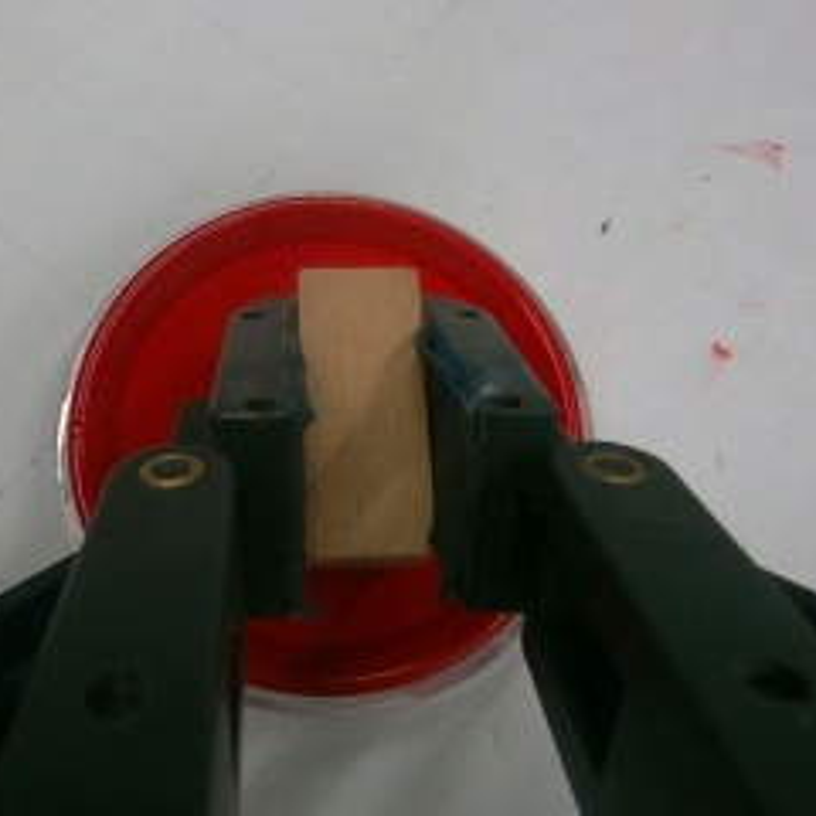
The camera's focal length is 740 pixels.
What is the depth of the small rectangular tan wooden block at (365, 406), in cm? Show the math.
Real span ≈ 3.9 cm
Edge pixels: (361, 271), (370, 567)
Span in the image = √((370 − 361)² + (567 − 271)²) = 296 px
Depth = focal length × real span / span in the image = 740 × 3.9 / 296 = 9.8 cm
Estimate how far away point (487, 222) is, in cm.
13.4
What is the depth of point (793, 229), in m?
0.135
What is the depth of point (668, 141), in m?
0.139
